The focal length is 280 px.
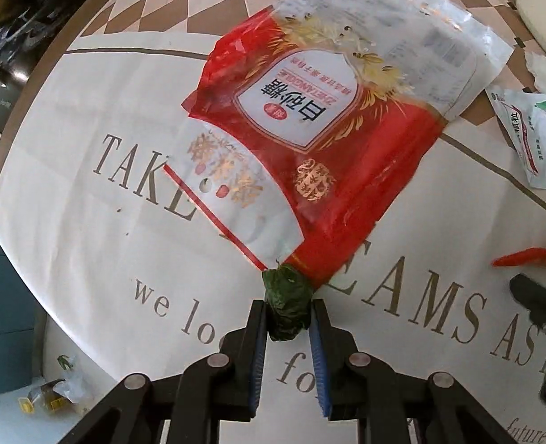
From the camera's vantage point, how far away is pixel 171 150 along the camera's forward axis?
0.481 feet

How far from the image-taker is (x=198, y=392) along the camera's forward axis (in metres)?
0.056

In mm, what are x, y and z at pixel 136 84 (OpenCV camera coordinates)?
(-99, -100, 161)

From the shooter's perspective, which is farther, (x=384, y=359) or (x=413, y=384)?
(x=384, y=359)

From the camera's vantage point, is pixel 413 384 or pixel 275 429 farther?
pixel 275 429

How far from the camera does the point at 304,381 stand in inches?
4.65

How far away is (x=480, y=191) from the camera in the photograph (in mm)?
119

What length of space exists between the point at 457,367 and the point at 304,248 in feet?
0.359

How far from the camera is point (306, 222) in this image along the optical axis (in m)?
0.129

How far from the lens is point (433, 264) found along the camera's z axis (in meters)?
0.118

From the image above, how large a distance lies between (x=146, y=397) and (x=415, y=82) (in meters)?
0.191

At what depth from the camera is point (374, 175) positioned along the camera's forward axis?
0.127 meters

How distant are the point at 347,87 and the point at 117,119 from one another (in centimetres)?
15.2

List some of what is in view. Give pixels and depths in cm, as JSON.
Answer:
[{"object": "printed tablecloth", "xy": [74, 223], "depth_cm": 15.1}, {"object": "small dark green crumpled scrap", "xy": [287, 306], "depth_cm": 11.1}]

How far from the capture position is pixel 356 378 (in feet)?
0.210

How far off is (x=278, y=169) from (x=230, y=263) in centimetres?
5.2

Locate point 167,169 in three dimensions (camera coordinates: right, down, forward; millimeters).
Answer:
(-60, -30, 145)

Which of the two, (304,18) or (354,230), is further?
(304,18)
